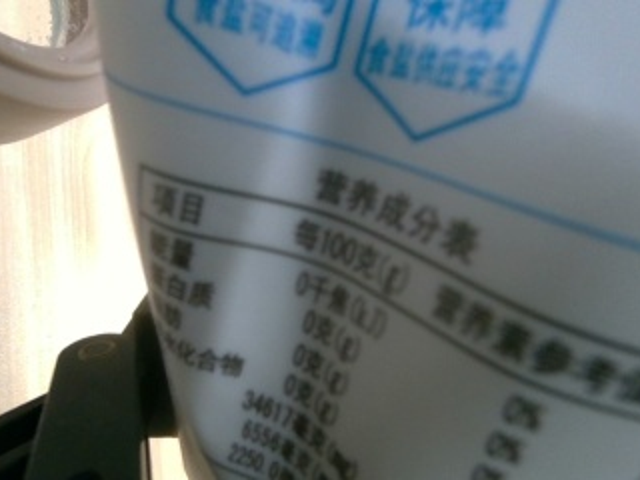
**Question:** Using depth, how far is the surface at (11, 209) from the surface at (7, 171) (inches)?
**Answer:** 0.5 inches.

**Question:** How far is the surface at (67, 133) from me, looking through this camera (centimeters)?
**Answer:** 17.5 centimeters.

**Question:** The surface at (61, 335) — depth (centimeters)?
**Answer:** 15.3 centimeters.

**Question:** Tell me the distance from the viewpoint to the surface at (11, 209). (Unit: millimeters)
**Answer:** 141 millimeters.

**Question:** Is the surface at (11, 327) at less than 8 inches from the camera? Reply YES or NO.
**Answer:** YES.

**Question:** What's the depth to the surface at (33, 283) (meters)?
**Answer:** 0.144 meters.

